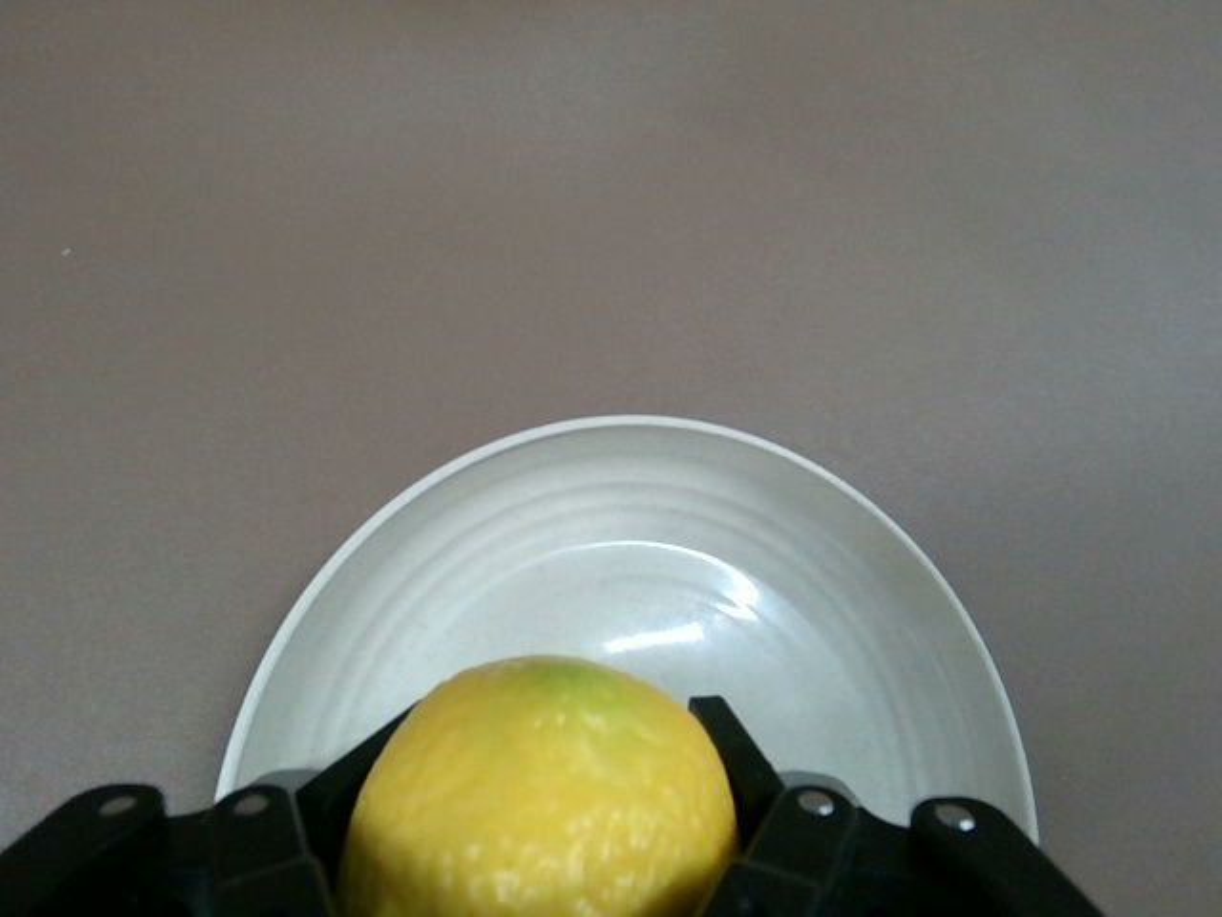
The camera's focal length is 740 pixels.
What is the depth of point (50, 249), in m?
0.205
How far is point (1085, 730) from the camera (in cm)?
22.8
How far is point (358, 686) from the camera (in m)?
0.175
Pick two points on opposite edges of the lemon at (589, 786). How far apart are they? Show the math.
Physical size: about 5.3 cm
Edge pixels: (363, 786), (726, 786)
Size in the image = 726 - 363 = 363 px
